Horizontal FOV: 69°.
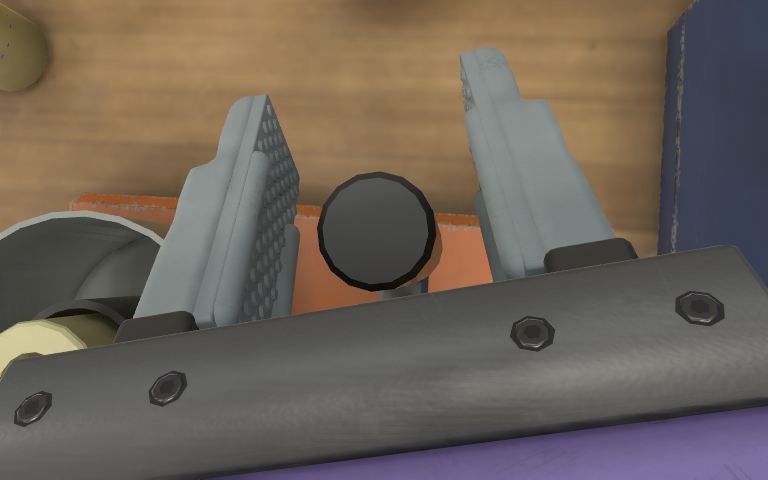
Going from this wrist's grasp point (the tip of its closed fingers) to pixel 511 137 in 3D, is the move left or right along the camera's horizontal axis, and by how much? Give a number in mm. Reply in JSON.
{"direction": "right", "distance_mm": 27}

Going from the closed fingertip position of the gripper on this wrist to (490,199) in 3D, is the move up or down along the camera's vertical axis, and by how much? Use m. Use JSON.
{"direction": "down", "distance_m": 0.025}

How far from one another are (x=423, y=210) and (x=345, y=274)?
0.065 feet

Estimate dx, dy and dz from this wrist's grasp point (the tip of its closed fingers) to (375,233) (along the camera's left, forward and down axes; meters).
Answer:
(-0.001, -0.041, 0.031)

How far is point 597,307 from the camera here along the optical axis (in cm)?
6.3

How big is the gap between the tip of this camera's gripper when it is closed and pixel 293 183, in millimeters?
28

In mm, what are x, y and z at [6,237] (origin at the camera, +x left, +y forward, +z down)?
(184, 272, -1)

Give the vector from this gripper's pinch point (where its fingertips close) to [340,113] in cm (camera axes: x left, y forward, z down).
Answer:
(2.9, 25.9, -6.0)

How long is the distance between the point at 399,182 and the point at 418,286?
0.241ft

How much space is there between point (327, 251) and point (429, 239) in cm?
2.0

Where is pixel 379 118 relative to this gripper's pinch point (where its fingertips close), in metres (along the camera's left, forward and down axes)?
(0.000, 0.255, -0.056)

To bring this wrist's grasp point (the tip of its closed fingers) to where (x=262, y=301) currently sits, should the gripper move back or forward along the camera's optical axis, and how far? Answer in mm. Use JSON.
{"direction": "back", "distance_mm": 37}

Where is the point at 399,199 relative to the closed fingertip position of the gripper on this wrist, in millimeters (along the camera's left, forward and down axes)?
(-6, -41, 24)

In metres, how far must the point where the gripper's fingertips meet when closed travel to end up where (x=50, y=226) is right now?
0.21

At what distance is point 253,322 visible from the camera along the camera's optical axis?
0.07 m

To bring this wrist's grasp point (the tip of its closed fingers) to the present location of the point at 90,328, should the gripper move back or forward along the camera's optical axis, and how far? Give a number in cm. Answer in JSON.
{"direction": "forward", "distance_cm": 10.4}

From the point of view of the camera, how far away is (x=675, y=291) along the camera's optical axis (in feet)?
0.20

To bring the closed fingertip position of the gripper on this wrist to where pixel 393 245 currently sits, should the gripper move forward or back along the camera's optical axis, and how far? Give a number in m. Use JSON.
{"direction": "back", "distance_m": 0.041}

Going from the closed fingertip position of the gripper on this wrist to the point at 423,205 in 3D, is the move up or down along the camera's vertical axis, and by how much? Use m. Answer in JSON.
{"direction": "down", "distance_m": 0.026}

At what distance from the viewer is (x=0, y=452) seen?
6.5cm
